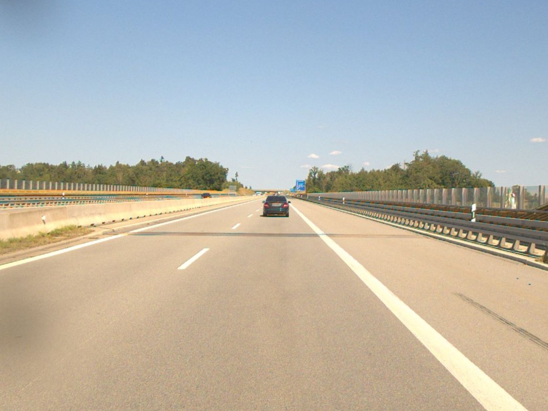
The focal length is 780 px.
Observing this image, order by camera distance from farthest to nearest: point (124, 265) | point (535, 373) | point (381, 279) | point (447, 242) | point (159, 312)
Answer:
1. point (447, 242)
2. point (124, 265)
3. point (381, 279)
4. point (159, 312)
5. point (535, 373)

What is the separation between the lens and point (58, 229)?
26.2 m

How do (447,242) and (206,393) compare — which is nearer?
(206,393)

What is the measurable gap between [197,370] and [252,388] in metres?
0.84

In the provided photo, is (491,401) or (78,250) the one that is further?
(78,250)

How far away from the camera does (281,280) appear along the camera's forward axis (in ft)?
45.9

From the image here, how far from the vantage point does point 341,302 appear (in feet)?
36.9

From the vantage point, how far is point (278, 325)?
30.6ft

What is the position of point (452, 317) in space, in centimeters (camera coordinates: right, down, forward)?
(227, 136, 989)

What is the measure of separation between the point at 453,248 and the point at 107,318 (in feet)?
48.7

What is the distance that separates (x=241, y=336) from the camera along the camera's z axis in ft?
27.7

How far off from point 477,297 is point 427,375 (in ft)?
17.9

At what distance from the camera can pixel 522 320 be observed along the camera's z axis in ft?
32.0

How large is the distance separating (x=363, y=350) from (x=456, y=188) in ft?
93.1

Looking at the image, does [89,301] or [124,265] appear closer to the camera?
[89,301]

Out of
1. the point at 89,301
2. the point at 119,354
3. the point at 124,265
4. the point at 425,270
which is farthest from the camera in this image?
the point at 124,265

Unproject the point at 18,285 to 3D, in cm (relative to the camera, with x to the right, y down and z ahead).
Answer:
(-423, 126, 1304)

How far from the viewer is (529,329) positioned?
8.99 m

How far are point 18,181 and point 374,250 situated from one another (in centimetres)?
5213

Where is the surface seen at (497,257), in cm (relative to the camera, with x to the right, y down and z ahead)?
(550, 123, 1909)

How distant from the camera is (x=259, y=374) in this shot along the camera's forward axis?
21.9ft

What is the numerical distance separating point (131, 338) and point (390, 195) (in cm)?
4774

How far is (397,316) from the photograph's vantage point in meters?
9.83
